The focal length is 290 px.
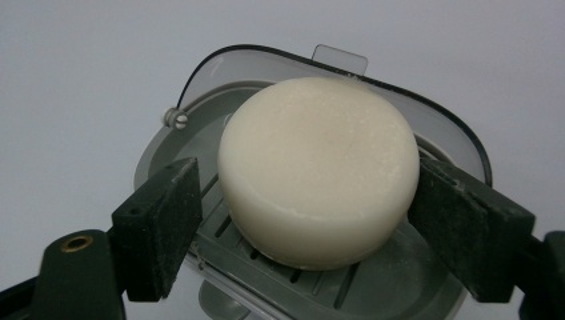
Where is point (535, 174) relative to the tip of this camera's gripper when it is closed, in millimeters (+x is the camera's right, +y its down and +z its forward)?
(110, 0, 23)

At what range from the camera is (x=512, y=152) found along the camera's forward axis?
0.140 m

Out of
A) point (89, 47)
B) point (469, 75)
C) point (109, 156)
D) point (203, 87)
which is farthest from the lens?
point (89, 47)

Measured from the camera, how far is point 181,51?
0.214m

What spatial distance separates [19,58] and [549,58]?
1.275 feet

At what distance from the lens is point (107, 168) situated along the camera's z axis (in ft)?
0.610

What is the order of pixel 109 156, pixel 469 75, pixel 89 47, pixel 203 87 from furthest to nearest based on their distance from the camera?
pixel 89 47
pixel 109 156
pixel 469 75
pixel 203 87

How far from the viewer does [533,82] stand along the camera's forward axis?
0.152 metres

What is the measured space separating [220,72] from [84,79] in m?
0.158

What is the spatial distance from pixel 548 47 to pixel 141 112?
247 millimetres

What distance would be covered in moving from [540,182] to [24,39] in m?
0.396

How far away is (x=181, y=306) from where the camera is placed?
0.144 m

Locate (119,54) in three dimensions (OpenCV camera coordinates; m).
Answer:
(-0.128, -0.083, 0.227)

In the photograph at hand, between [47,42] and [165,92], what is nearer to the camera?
[165,92]

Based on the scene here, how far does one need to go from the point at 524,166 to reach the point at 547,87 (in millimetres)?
48

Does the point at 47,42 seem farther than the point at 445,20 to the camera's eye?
Yes

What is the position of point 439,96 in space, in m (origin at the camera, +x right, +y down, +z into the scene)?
(0.087, -0.035, 0.159)

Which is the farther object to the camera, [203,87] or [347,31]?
[347,31]

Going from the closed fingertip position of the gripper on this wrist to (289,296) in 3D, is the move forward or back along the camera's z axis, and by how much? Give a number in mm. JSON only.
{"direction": "back", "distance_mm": 25}

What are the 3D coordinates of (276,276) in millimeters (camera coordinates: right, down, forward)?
(-2, 37, 92)

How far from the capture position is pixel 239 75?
0.434 feet

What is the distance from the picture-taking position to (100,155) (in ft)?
0.627

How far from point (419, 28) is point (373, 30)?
0.089 feet

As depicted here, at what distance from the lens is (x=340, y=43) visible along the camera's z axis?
0.187 meters

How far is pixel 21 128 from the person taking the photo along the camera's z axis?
0.217 m

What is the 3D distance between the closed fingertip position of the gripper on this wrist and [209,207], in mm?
39

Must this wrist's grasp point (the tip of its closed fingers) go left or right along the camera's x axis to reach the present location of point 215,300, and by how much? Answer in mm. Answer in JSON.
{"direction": "left", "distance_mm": 31}
